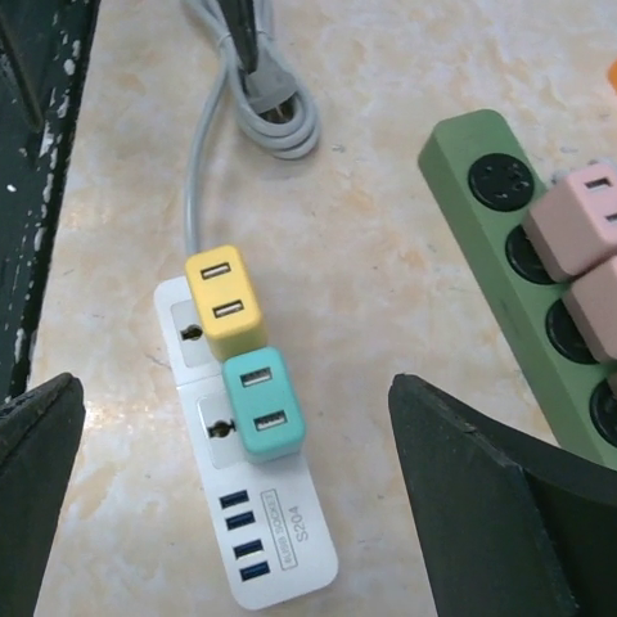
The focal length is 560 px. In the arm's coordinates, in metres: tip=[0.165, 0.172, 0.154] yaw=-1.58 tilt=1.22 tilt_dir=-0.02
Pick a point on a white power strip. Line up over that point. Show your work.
White power strip: at (278, 549)
Going straight down, the gripper lands at: (235, 427)
Offset right in the image ~ 0.019 m
Offset up in the image ~ -0.046 m
Image right, in the arm's axes = (cos(yaw), sin(yaw)) = (cos(-1.58), sin(-1.58)) = (-0.009, -1.000)
Image up, in the arm's axes = (-sin(yaw), cos(yaw)) = (1.000, -0.009)
Move = offset right * image right + offset up * image up = 0.019 * (-0.009, -1.000) + (-0.046) * (1.000, -0.009) = (-0.046, -0.019) m
New position = tip + move = (0.165, 0.172) + (-0.046, -0.019) = (0.119, 0.153) m
Distance to move = sqrt((-0.046)**2 + (-0.019)**2) = 0.050 m
Lined up before the move (within 0.02 m)? 0.050 >= 0.02, so no
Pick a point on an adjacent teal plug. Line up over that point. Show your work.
Adjacent teal plug: at (270, 423)
Going straight down, the gripper lands at: (235, 427)
Offset right in the image ~ 0.013 m
Offset up in the image ~ 0.002 m
Image right, in the arm's axes = (cos(yaw), sin(yaw)) = (cos(-1.58), sin(-1.58)) = (-0.009, -1.000)
Image up, in the arm's axes = (-sin(yaw), cos(yaw)) = (1.000, -0.009)
Move = offset right * image right + offset up * image up = 0.013 * (-0.009, -1.000) + 0.002 * (1.000, -0.009) = (0.002, -0.013) m
New position = tip + move = (0.165, 0.172) + (0.002, -0.013) = (0.167, 0.159) m
Distance to move = sqrt(0.002**2 + (-0.013)**2) = 0.013 m
Lined up before the move (within 0.02 m)? 0.013 < 0.02, so yes
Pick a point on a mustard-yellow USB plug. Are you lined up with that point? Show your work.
Mustard-yellow USB plug: at (228, 309)
Going straight down, the gripper lands at: (235, 427)
Offset right in the image ~ -0.003 m
Offset up in the image ~ 0.049 m
Image right, in the arm's axes = (cos(yaw), sin(yaw)) = (cos(-1.58), sin(-1.58)) = (-0.009, -1.000)
Image up, in the arm's axes = (-sin(yaw), cos(yaw)) = (1.000, -0.009)
Move = offset right * image right + offset up * image up = -0.003 * (-0.009, -1.000) + 0.049 * (1.000, -0.009) = (0.049, 0.003) m
New position = tip + move = (0.165, 0.172) + (0.049, 0.003) = (0.214, 0.175) m
Distance to move = sqrt(0.049**2 + 0.003**2) = 0.049 m
Lined up (within 0.02 m)? 0.049 >= 0.02, so no
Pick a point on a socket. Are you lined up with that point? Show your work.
Socket: at (474, 135)
Going straight down, the gripper lands at: (235, 427)
Offset right in the image ~ 0.134 m
Offset up in the image ~ 0.172 m
Image right, in the arm's axes = (cos(yaw), sin(yaw)) = (cos(-1.58), sin(-1.58)) = (-0.009, -1.000)
Image up, in the arm's axes = (-sin(yaw), cos(yaw)) = (1.000, -0.009)
Move = offset right * image right + offset up * image up = 0.134 * (-0.009, -1.000) + 0.172 * (1.000, -0.009) = (0.171, -0.136) m
New position = tip + move = (0.165, 0.172) + (0.171, -0.136) = (0.336, 0.036) m
Distance to move = sqrt(0.171**2 + (-0.136)**2) = 0.218 m
Lined up (within 0.02 m)? 0.218 >= 0.02, so no
